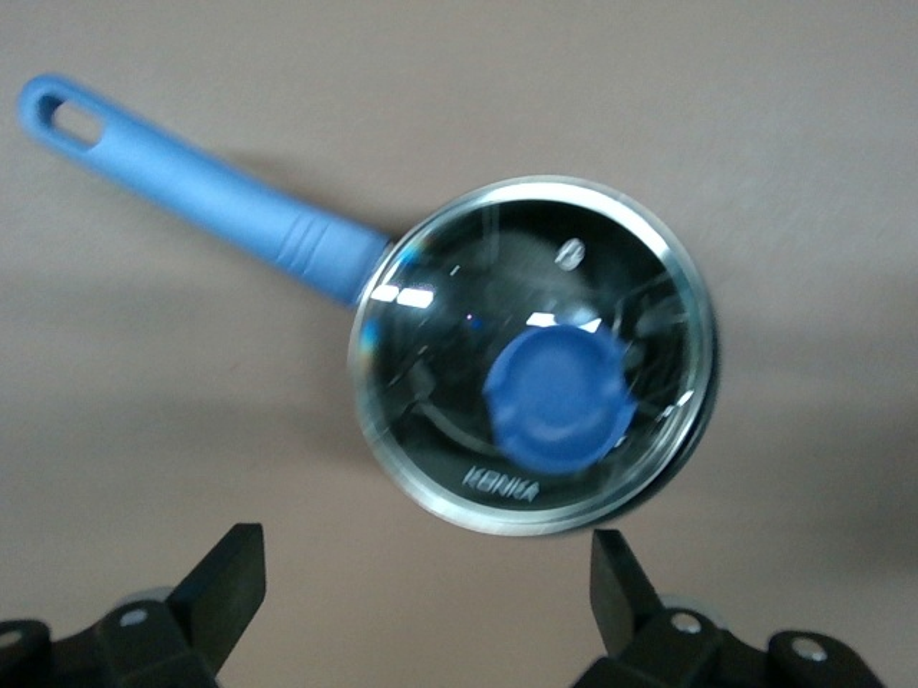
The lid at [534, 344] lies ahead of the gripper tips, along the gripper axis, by 5.9 centimetres.
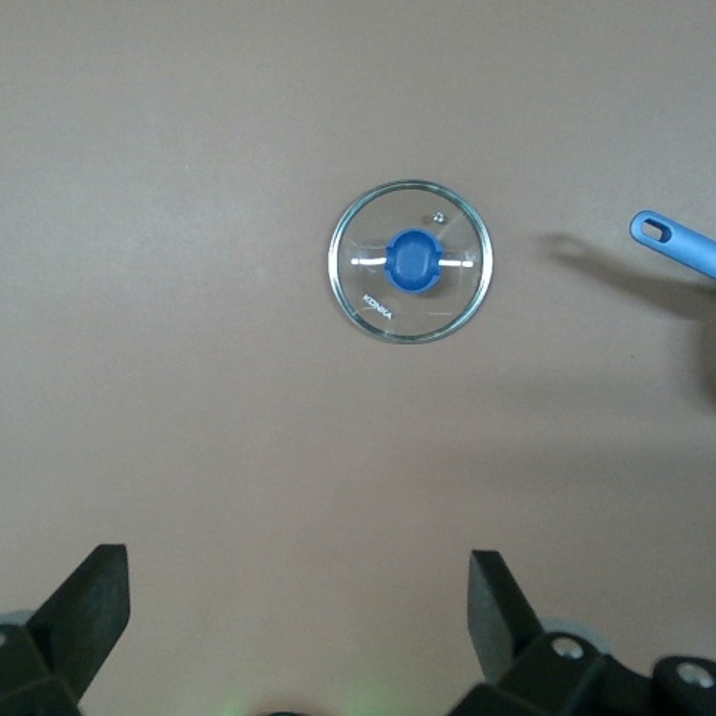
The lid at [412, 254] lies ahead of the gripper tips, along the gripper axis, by 41.7 centimetres.
